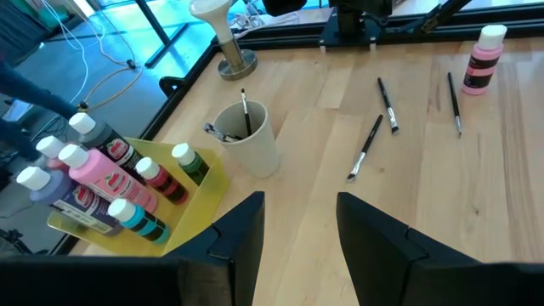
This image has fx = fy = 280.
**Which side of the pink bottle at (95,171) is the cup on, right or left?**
Right.

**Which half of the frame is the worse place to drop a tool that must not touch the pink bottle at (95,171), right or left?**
Left.

